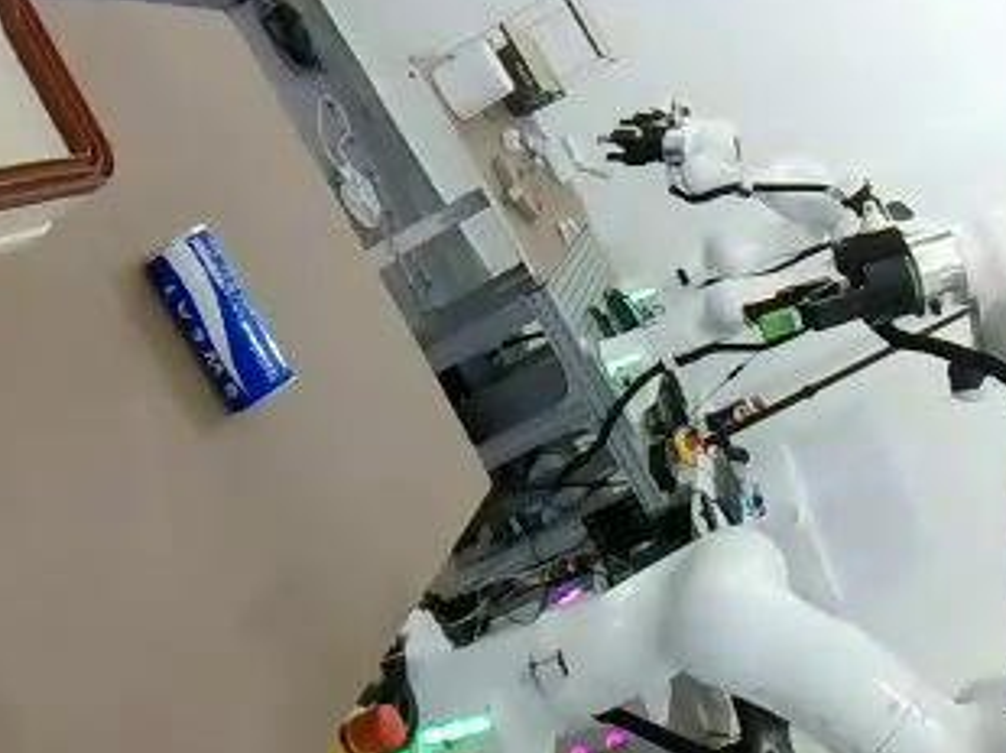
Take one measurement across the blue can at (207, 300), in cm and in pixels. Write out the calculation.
True span ≈ 12.6 cm
Edge pixels: (175, 244), (263, 396)
Span in pixels = √((263 − 175)² + (396 − 244)²) = 176 px
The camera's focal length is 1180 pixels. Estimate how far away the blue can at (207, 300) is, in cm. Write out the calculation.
Distance from the camera = focal length × true span ÷ span in pixels = 1180 × 12.6 ÷ 176 = 84.5 cm
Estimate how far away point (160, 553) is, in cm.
72.2
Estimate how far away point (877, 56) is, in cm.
363.9
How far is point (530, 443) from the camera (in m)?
2.810
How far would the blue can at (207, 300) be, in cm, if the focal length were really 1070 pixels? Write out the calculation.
Distance from the camera = focal length × true span ÷ span in pixels = 1070 × 12.6 ÷ 176 = 76.6 cm
